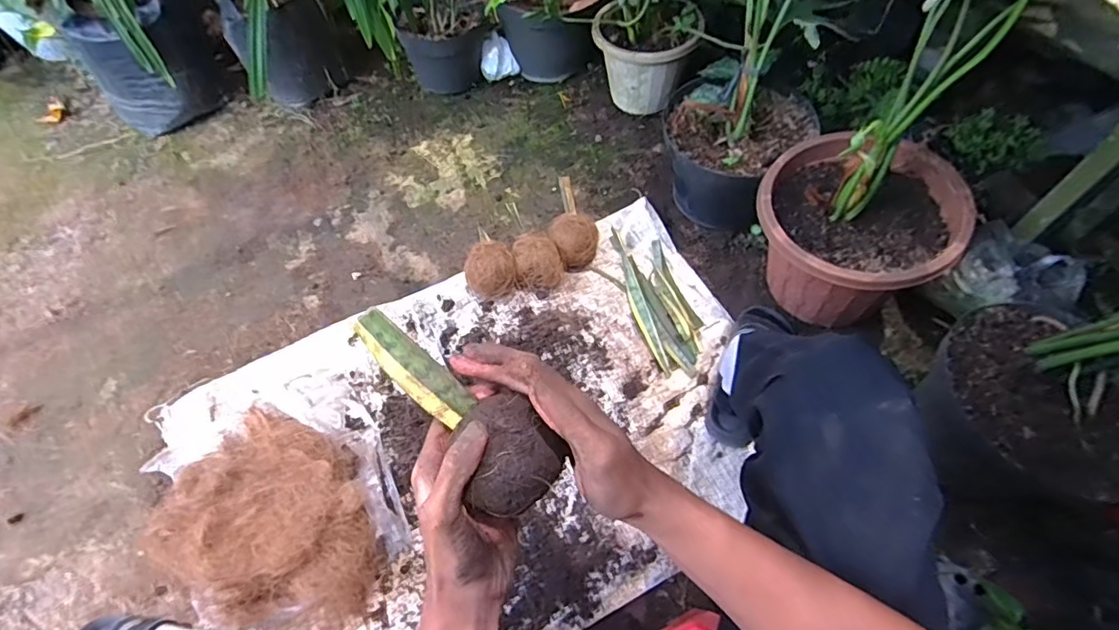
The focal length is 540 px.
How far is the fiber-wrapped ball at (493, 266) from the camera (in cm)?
100.0
